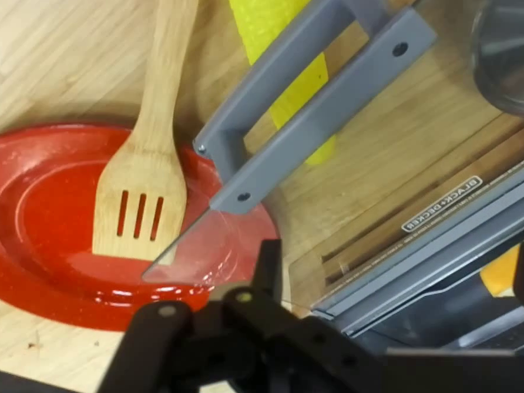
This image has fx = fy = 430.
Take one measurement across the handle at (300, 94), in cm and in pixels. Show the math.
Actual size ≈ 5.1 cm
Opposite edges: (263, 54), (334, 132)
Apparent size = √((334 - 263)² + (132 - 54)²) = 105 px
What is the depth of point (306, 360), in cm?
8.5
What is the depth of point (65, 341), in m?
0.488
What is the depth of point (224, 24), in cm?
25.2
